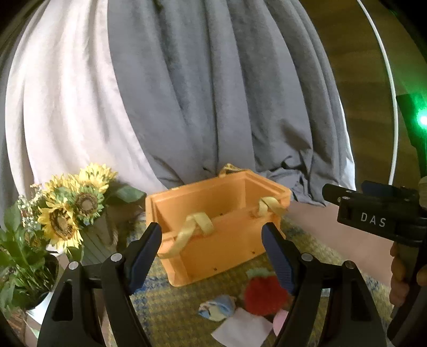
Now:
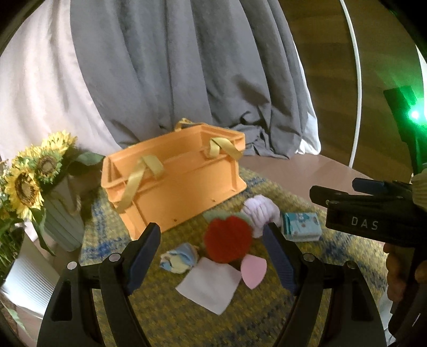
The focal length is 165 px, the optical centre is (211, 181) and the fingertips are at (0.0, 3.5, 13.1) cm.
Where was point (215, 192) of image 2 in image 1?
[256, 245]
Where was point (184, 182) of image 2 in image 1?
[229, 237]
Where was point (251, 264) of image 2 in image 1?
[283, 316]
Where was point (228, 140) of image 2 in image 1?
[275, 199]
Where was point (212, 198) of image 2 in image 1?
[253, 250]
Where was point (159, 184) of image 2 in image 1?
[206, 240]
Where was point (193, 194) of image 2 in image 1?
[236, 247]
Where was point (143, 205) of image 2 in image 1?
[187, 256]
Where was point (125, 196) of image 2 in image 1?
[172, 250]
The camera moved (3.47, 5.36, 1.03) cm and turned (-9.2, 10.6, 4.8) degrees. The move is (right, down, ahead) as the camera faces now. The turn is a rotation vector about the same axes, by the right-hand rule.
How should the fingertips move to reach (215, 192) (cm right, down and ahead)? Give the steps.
In image 1: (256, 245)
Lens distortion: too large to triangulate
Estimated depth ≈ 36.0 cm
Right of the camera = (x - centre x) · depth / focal length = (215 - 211) · 36.0 / 165 = 0.9 cm
Down from the camera = (y - centre y) · depth / focal length = (192 - 181) · 36.0 / 165 = 2.4 cm
Offset = (right, down, depth) - fingertips = (0.9, 2.4, 36.0) - (0.0, 3.5, 13.1) = (0.9, -1.1, 22.9) cm
Between the fingers? no
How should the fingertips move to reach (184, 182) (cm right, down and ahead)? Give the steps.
In image 1: (229, 237)
Lens distortion: too large to triangulate
Estimated depth ≈ 30.0 cm
Right of the camera = (x - centre x) · depth / focal length = (184 - 211) · 30.0 / 165 = -4.9 cm
Down from the camera = (y - centre y) · depth / focal length = (182 - 181) · 30.0 / 165 = 0.2 cm
Offset = (right, down, depth) - fingertips = (-4.9, 0.2, 30.0) - (0.0, 3.5, 13.1) = (-4.9, -3.3, 16.9) cm
Between the fingers? no
